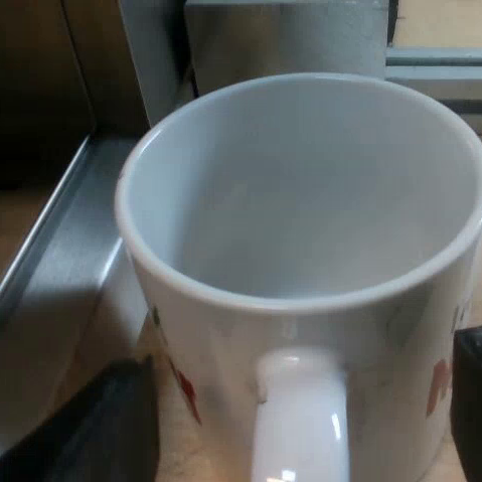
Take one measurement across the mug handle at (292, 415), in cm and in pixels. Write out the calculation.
Actual size ≈ 1.6 cm
Opposite edges: (257, 415), (345, 415)
Apparent size = 345 − 257 = 88 px
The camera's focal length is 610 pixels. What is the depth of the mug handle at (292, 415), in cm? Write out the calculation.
Depth = focal length × actual size ÷ apparent size = 610 × 1.6 ÷ 88 = 11.1 cm
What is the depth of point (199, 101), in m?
0.157
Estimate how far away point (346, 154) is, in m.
0.172
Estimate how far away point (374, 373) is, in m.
0.124
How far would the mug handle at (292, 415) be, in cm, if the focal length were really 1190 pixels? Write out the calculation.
Depth = focal length × actual size ÷ apparent size = 1190 × 1.6 ÷ 88 = 21.6 cm
